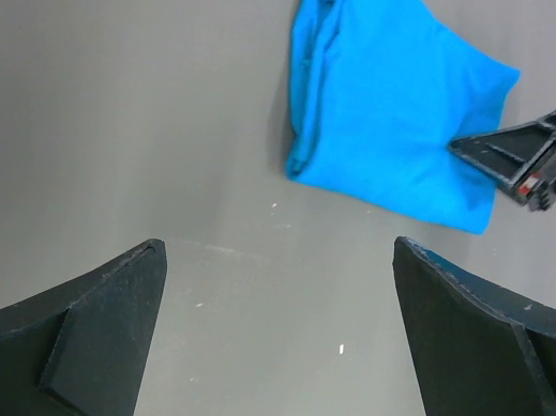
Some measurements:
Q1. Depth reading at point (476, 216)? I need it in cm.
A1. The camera is 39.8 cm from point (476, 216).

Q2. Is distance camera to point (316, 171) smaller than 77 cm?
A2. Yes.

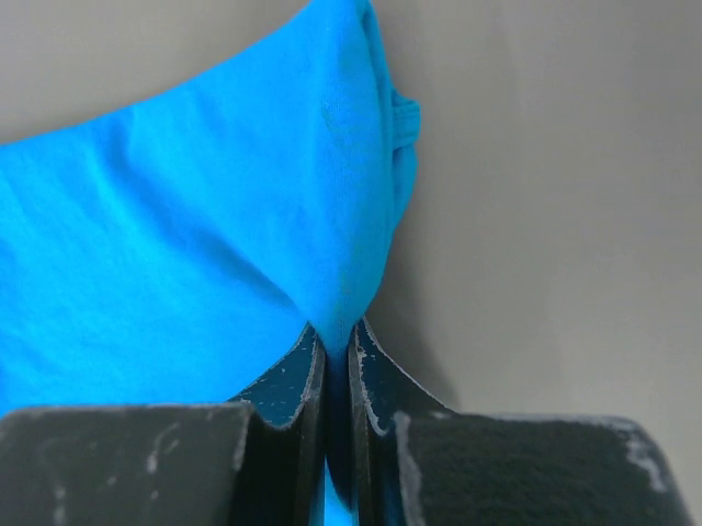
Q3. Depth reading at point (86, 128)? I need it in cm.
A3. The camera is 17.8 cm from point (86, 128).

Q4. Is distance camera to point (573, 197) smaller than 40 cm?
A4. Yes.

